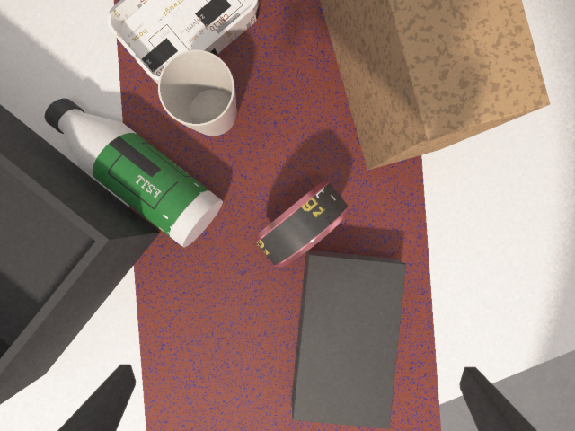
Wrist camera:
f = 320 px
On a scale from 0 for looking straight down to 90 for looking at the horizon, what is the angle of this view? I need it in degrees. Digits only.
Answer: 1
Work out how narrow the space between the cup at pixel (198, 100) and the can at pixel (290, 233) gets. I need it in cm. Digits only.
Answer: 9.5
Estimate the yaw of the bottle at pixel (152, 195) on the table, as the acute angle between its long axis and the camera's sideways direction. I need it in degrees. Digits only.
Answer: 38
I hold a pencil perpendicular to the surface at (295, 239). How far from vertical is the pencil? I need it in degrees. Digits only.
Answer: 17
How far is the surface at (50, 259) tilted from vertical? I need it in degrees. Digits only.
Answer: 90
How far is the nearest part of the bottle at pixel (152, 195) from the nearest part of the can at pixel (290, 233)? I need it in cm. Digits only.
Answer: 4.6
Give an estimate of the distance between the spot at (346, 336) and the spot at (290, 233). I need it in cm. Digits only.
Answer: 12.1
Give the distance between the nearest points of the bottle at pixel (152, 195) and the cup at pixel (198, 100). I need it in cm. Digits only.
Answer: 3.5
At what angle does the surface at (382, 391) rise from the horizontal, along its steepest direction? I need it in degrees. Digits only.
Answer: 0
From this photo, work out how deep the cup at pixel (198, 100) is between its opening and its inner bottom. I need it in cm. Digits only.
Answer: 6.1
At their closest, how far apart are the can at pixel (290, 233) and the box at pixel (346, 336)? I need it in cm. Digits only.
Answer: 0.9
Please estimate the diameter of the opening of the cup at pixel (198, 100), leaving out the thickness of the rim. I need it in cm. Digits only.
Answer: 6.0
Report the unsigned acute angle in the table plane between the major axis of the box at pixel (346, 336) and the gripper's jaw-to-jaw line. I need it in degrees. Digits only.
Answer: 84
